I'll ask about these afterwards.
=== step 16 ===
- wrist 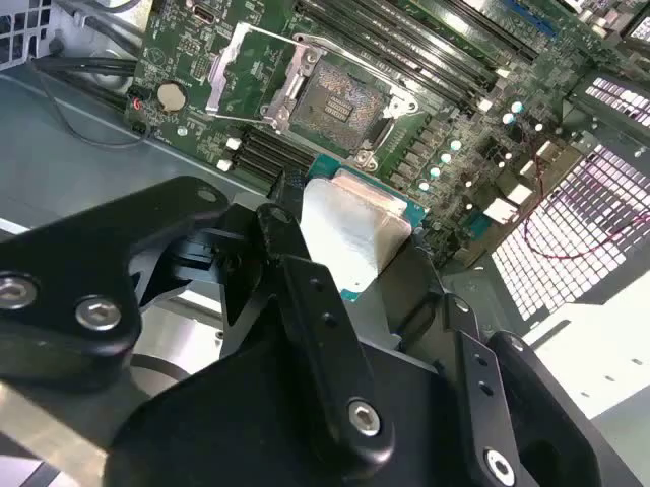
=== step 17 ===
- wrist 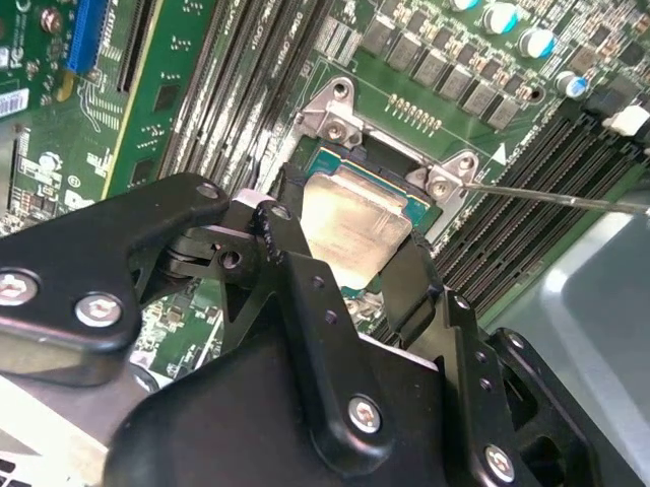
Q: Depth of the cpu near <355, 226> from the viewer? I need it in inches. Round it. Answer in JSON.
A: {"value_in": 6}
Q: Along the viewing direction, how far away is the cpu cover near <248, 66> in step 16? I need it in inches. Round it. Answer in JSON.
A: {"value_in": 11}
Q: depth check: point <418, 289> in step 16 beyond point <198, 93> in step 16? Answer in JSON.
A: {"value": false}
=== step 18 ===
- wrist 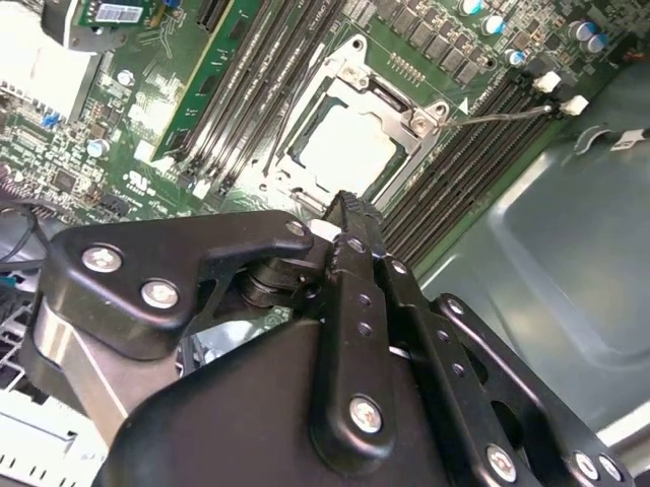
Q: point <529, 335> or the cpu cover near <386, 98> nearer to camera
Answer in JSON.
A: {"value": "point <529, 335>"}
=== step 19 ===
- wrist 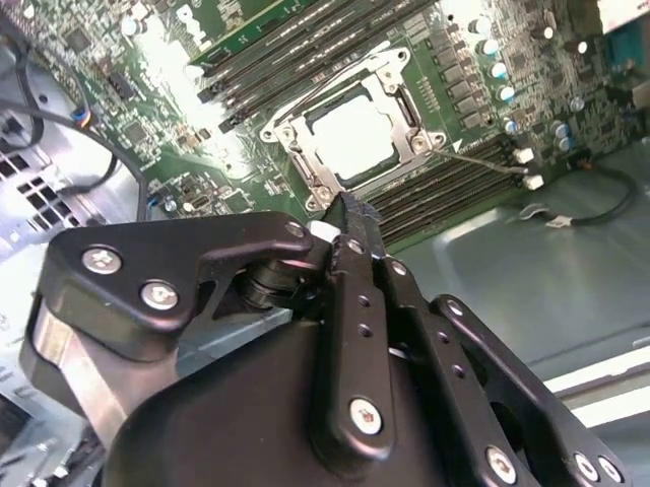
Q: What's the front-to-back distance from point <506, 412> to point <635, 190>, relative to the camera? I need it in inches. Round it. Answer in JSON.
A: {"value_in": 5}
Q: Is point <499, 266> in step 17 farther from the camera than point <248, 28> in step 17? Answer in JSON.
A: {"value": true}
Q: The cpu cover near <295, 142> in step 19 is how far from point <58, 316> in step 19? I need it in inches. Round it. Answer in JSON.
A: {"value_in": 8}
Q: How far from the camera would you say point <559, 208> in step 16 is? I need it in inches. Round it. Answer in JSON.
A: {"value_in": 11}
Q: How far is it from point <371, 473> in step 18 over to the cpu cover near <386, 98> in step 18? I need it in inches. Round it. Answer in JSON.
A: {"value_in": 7}
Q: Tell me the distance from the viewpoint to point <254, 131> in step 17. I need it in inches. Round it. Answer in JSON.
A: {"value_in": 6}
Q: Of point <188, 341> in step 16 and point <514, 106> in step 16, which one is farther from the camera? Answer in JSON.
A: {"value": "point <188, 341> in step 16"}
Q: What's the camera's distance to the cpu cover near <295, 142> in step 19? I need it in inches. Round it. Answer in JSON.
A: {"value_in": 10}
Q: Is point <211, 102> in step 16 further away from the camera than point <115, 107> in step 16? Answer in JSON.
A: {"value": false}
